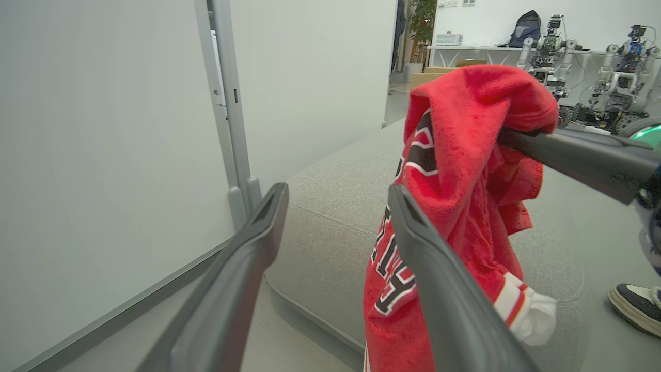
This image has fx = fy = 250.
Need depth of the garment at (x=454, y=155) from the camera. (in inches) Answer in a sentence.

The garment at (x=454, y=155) appears at a camera distance of 4.9 in.

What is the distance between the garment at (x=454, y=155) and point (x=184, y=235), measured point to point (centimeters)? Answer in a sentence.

A straight line from the garment at (x=454, y=155) to point (x=184, y=235) would be 69.0 cm long.

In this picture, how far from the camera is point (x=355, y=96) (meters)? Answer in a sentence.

The distance between the lens and point (x=355, y=96) is 1.151 m.

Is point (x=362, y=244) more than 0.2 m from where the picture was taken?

yes

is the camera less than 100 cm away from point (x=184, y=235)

yes

